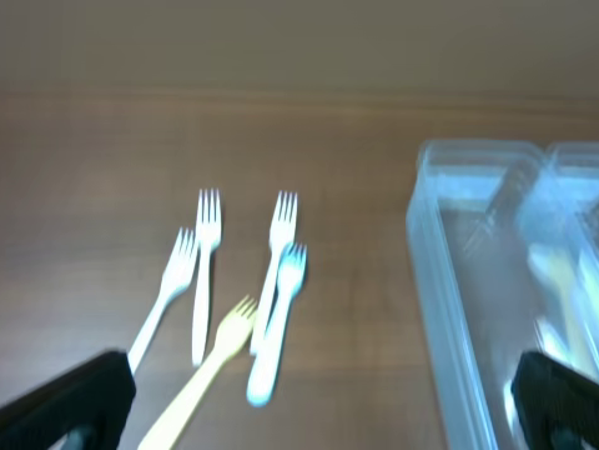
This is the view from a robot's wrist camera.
Operator: Measure how far the white plastic fork at (282, 225) is from the gripper's fingertips. (Unit: cm)
Robot: About 36.0 cm
